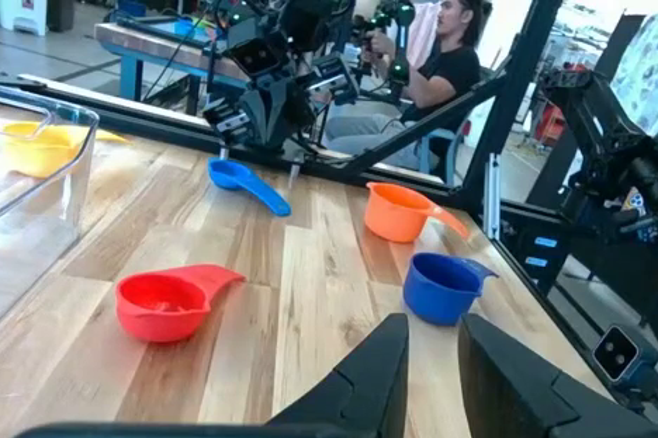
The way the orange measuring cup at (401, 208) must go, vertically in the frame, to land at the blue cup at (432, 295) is down.
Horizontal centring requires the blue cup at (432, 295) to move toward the left.
